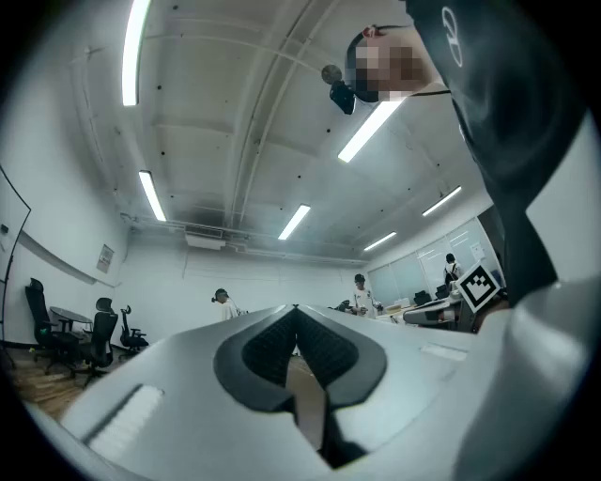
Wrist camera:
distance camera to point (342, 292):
15.8 ft.
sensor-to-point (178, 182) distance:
7.4 ft.
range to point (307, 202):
11.5 ft.
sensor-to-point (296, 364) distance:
8.4 ft.
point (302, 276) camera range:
14.6 ft.
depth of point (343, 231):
16.6 ft.
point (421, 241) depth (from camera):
12.7 ft.
